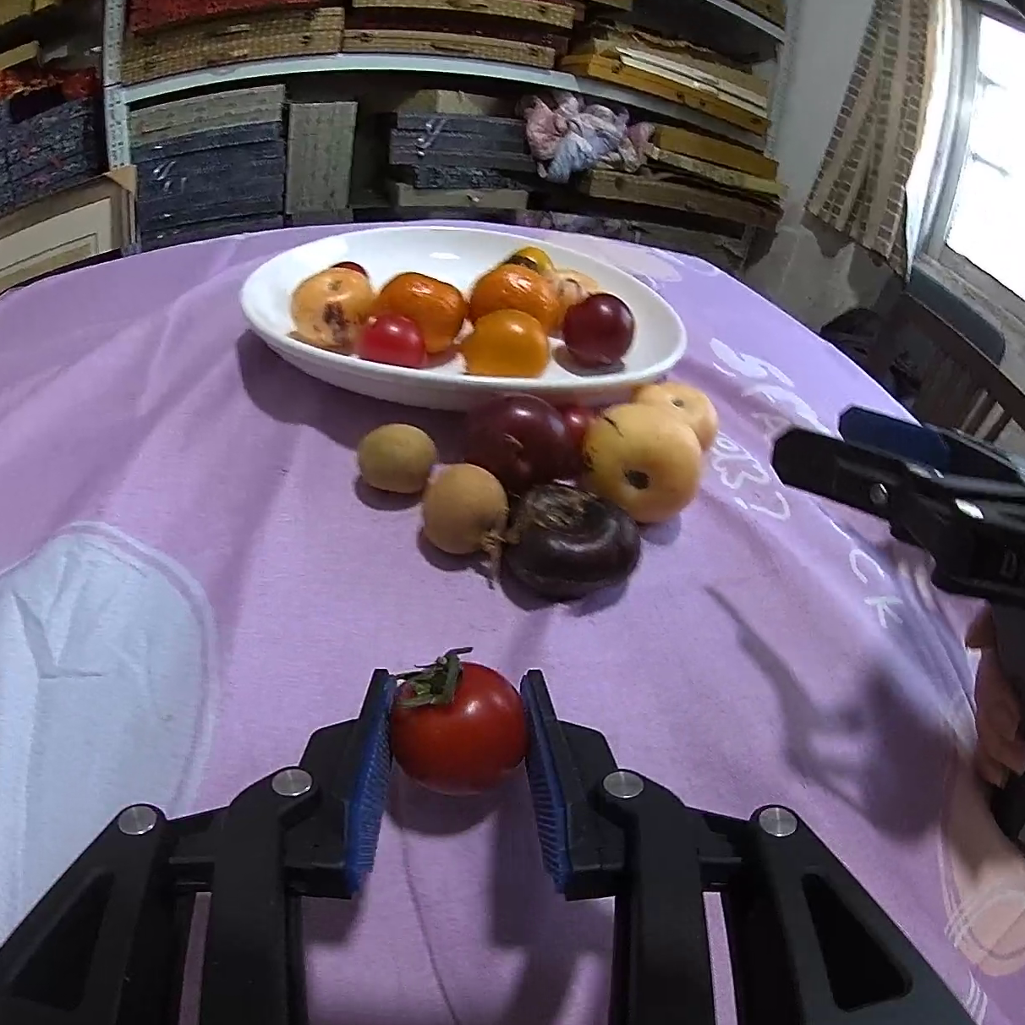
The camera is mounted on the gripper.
If a ripple spread out evenly in all directions from the camera, which object would it pass second, the dark mangosteen or the red tomato near x=459, y=726?
Answer: the dark mangosteen
If the image is revealed gradually from the bottom up, which of the plum or the red tomato near x=459, y=726 appears last?
Answer: the plum
In a depth visualization where nearer surfaces are drawn brighter, which would appear darker, the red tomato near x=459, y=726 or the dark mangosteen?
Answer: the dark mangosteen
